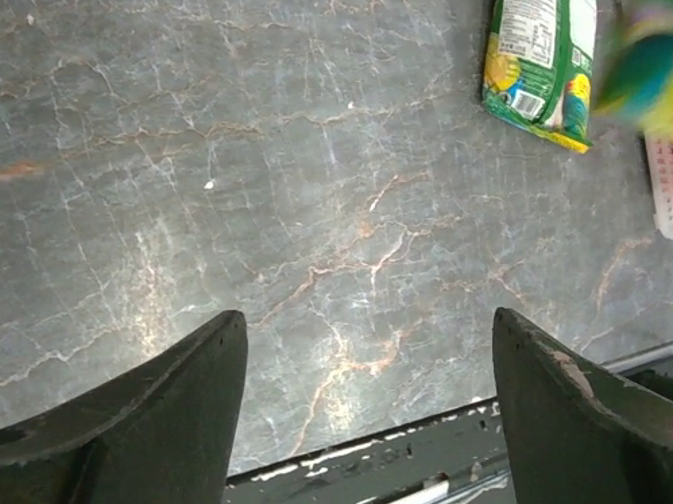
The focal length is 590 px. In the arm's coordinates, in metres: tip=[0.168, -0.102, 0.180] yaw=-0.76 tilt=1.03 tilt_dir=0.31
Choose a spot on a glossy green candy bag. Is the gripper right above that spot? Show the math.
Glossy green candy bag: at (542, 37)
Where the gripper would land: (148, 278)
Offset right in the picture ~ 0.280 m
Offset up in the picture ~ 0.165 m
Picture right, in the arm's axes = (cos(yaw), sin(yaw)) = (cos(-0.76), sin(-0.76)) = (0.725, -0.689)
Picture up, in the arm's axes = (-sin(yaw), cos(yaw)) = (0.689, 0.725)
Move = offset right * picture right + offset up * picture up = 0.280 * (0.725, -0.689) + 0.165 * (0.689, 0.725) = (0.317, -0.073) m
Goal = tip + move = (0.168, -0.102) + (0.317, -0.073) = (0.485, -0.175) m
Distance to move = sqrt(0.317**2 + (-0.073)**2) = 0.325 m
Lined up (within 0.02 m)? 0.325 >= 0.02, so no
